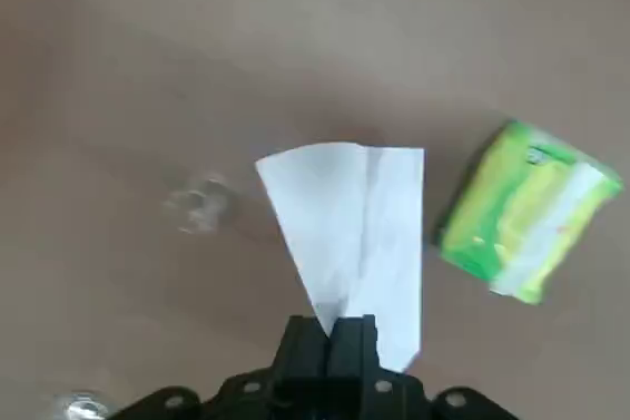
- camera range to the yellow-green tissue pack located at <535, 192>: 13.2 inches
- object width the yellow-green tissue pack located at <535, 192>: 3.8 inches
